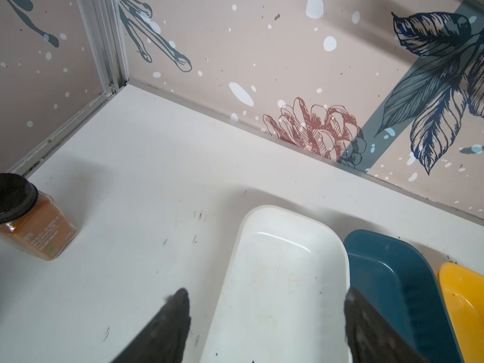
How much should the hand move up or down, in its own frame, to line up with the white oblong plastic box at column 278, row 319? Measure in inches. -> You'd move 8.3 in down.
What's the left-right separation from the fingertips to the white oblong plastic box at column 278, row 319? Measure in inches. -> Looks like 0.7 in right.
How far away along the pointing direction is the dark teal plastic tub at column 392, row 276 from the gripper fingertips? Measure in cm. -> Approximately 20.5 cm.
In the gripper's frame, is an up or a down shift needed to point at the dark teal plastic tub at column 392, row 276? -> It's down in the gripper's frame.
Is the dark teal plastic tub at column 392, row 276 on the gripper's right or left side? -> From what I can see, right.
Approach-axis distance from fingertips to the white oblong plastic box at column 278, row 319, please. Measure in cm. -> Around 11.7 cm to go.
